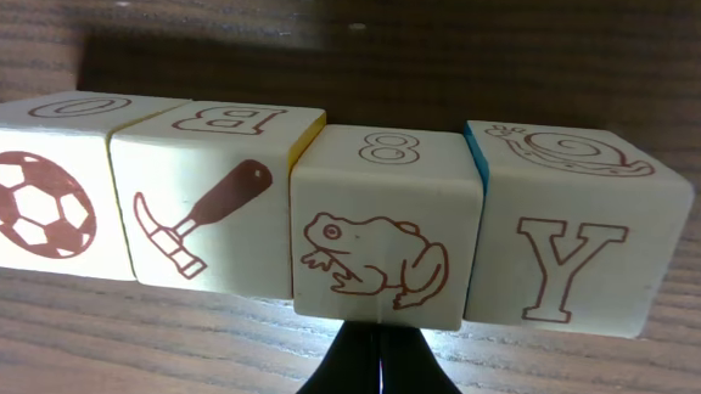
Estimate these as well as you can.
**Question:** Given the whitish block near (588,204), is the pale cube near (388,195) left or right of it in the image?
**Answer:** left

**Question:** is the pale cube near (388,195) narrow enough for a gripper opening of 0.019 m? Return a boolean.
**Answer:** false

